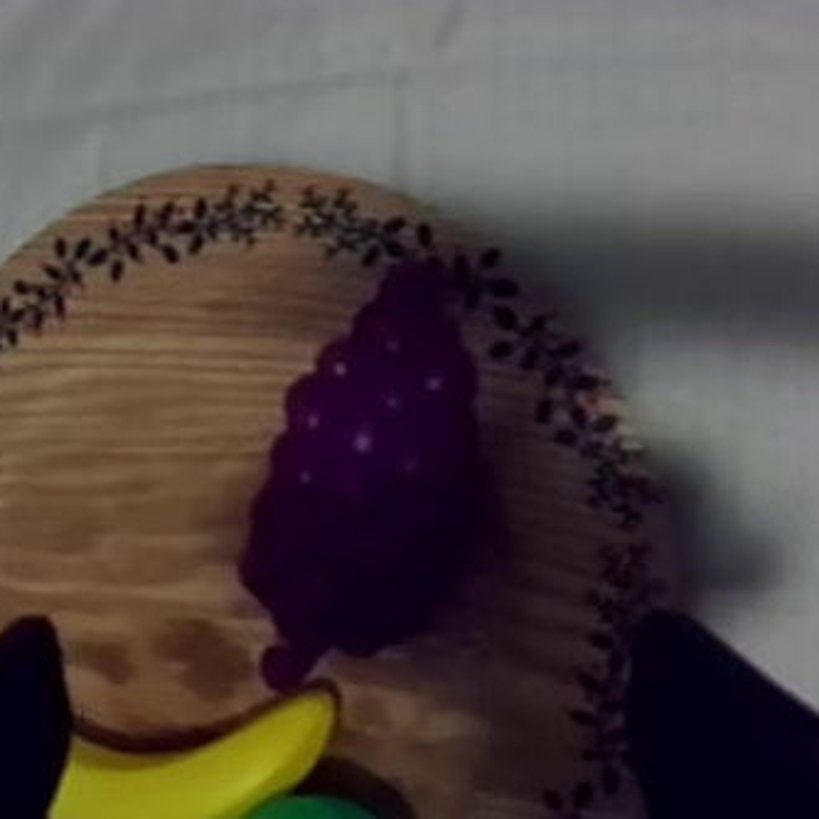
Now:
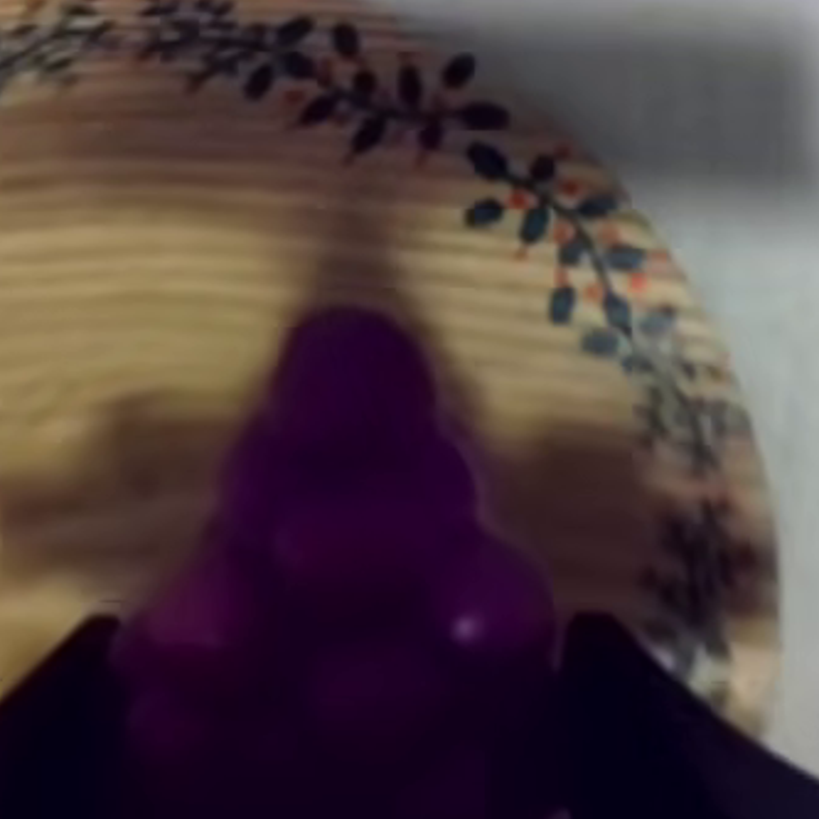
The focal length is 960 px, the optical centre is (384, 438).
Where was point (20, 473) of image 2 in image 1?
[190, 495]
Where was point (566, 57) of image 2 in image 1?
[566, 251]
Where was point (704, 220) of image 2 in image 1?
[650, 360]
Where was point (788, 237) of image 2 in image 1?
[708, 373]
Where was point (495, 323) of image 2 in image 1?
[504, 420]
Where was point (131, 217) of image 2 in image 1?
[283, 335]
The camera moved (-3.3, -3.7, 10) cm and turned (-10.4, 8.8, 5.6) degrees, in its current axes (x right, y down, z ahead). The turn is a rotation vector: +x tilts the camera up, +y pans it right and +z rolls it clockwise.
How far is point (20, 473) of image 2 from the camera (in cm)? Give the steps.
Match in image 1: (190, 495)
Lens distortion: too large to triangulate
Estimated depth ≈ 20.4 cm
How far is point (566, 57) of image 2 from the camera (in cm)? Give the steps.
Match in image 1: (566, 251)
Lens distortion: too large to triangulate
Estimated depth ≈ 18.0 cm
